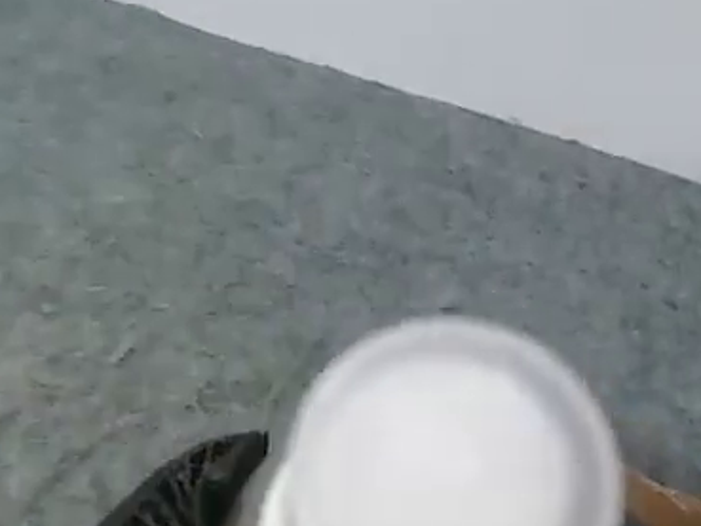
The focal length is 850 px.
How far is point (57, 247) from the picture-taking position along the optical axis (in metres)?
0.435

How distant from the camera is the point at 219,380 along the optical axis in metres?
0.389

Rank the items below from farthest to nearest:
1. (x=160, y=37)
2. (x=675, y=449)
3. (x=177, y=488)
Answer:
(x=160, y=37), (x=675, y=449), (x=177, y=488)

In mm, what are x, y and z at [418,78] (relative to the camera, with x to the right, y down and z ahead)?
(43, -116, 539)

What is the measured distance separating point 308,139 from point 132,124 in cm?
9.7

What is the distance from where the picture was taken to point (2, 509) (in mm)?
348

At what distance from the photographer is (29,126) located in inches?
19.21

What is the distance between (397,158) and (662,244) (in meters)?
0.151

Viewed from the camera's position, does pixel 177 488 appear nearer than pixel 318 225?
Yes

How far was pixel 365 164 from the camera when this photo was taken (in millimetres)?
474

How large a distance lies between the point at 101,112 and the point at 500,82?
0.232 meters

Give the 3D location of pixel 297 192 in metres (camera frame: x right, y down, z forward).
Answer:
(-0.028, -0.037, 0.459)

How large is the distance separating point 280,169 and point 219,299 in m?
0.089

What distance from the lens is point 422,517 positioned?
7.2cm

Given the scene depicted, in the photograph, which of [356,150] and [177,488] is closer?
[177,488]

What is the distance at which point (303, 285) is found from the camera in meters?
0.423

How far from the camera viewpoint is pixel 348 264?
432 mm

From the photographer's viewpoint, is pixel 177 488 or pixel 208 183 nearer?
pixel 177 488

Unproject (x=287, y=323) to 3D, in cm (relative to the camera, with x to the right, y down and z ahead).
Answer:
(-3.0, 2.9, 40.9)

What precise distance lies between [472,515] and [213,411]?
32.0 centimetres

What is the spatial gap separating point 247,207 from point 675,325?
225 millimetres

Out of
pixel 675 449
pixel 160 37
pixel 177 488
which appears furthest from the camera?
pixel 160 37

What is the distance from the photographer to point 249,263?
1.412 ft
